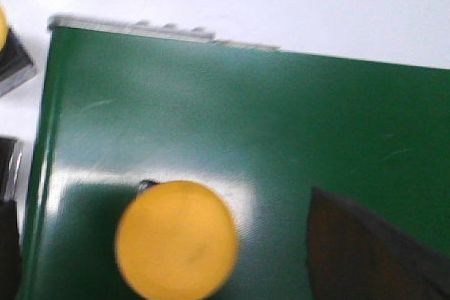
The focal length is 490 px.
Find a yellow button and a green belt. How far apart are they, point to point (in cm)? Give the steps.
Yellow button: at (176, 242), depth ≈ 16.1 cm
Green belt: at (262, 150), depth ≈ 23.6 cm
Gap across the image ≈ 5.0 cm
Depth gap = 23.6 − 16.1 = 7.5 cm
Total distance = √(gap across the image² + depth gap²) = √(5.0² + 7.5²) = 9.0 cm
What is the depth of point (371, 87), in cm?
24.4
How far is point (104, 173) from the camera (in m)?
0.228
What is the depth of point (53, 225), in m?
0.222
